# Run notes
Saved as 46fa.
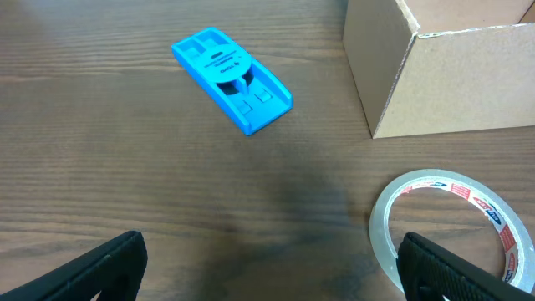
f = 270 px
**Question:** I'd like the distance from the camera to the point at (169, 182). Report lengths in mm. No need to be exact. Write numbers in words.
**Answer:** two hundred twenty millimetres

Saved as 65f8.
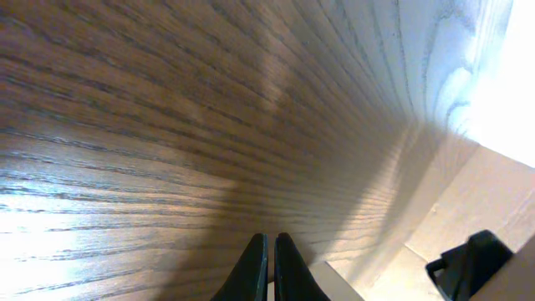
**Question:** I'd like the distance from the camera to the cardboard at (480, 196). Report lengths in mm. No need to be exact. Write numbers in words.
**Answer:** seven hundred eighty-five millimetres

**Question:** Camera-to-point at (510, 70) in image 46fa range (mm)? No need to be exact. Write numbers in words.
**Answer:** one hundred seventy-one millimetres

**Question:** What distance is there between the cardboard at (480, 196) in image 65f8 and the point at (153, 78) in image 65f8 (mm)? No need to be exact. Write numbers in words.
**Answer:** nine hundred seventy-six millimetres

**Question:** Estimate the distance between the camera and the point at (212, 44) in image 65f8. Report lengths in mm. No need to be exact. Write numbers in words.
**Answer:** seventy-eight millimetres

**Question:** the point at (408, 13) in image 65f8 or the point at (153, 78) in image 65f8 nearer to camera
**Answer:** the point at (153, 78) in image 65f8

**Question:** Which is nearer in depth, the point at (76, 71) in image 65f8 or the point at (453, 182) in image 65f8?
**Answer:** the point at (76, 71) in image 65f8

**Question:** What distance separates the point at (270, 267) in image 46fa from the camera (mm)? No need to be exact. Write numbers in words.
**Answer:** one hundred seventy-nine millimetres

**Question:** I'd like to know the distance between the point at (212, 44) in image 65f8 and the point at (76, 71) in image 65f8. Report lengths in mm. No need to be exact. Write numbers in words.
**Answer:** thirty-five millimetres

